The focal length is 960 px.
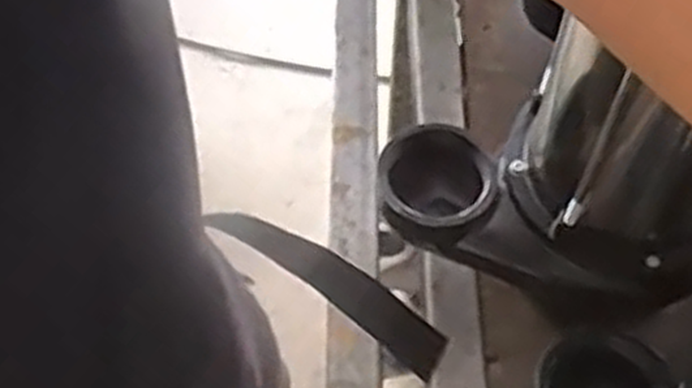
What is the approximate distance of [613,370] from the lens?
580 millimetres

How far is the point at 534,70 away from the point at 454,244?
24.9cm

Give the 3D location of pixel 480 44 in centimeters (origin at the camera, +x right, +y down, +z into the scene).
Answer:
(11.5, -12.8, 82.5)

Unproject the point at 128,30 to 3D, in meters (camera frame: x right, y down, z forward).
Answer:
(-0.066, -0.050, 0.290)

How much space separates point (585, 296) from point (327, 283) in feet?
0.549

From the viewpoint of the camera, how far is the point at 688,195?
57.4 centimetres

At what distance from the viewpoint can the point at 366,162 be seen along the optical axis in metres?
0.717

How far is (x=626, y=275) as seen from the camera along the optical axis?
23.00 inches

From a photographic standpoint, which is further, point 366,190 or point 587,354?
point 366,190

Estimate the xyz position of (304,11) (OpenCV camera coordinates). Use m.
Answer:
(-0.074, -0.326, 1.706)

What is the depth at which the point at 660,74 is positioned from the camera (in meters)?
0.263

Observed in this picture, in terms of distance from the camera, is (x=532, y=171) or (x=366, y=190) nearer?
(x=532, y=171)

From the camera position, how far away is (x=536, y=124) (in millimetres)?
610

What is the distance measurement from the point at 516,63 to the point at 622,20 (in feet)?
1.831

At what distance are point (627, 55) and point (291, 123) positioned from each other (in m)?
1.487

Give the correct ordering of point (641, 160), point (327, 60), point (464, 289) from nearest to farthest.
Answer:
1. point (641, 160)
2. point (464, 289)
3. point (327, 60)

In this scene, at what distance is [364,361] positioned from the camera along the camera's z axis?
0.651 meters

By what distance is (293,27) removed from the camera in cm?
171.8

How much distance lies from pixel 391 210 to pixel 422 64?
0.671ft

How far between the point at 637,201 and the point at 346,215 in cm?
21.7

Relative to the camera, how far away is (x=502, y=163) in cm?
62.5

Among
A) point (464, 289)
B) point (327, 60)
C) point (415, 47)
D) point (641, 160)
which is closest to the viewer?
point (641, 160)
